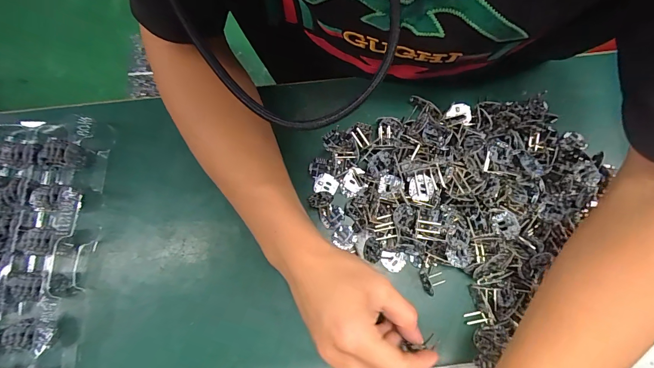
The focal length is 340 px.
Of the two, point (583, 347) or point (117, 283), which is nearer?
point (583, 347)

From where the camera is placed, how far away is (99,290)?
324 millimetres

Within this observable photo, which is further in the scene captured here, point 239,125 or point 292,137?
point 292,137

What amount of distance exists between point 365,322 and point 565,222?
8.67 inches

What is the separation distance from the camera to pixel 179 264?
1.089 feet

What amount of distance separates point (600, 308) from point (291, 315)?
0.236m

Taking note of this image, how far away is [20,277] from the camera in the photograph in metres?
0.303

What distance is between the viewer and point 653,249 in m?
0.210

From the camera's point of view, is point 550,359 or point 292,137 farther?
point 292,137

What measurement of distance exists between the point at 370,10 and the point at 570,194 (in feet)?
0.833

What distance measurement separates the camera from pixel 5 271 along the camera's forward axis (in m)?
0.307

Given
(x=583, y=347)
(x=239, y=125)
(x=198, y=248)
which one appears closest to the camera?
(x=583, y=347)

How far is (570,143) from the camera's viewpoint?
13.94 inches

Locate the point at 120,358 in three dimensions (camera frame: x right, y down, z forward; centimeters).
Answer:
(-18.9, 15.9, 31.2)

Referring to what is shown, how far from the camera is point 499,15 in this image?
0.219m

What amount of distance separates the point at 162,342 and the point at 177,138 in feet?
0.649

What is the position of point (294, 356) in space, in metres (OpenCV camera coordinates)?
(-0.030, 0.158, 0.313)

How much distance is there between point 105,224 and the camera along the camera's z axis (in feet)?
1.106

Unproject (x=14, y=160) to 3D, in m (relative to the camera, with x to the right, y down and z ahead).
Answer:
(-0.302, -0.023, 0.331)

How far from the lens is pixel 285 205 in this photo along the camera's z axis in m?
0.279

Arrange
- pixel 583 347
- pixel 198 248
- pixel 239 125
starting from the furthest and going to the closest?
pixel 198 248 > pixel 239 125 > pixel 583 347

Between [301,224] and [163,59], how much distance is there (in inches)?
7.27

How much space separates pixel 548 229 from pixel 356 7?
26.0 cm
